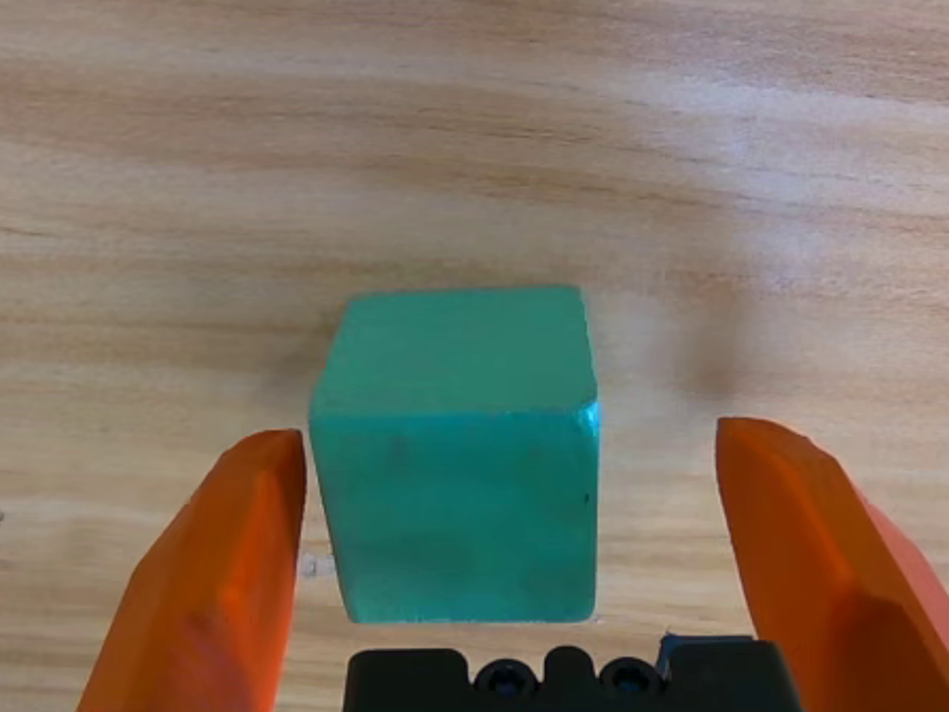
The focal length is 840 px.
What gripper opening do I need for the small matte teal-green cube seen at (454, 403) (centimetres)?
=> It's about 3.9 cm across.
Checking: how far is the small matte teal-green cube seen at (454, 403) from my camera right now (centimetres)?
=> I'd estimate 11.4 cm.
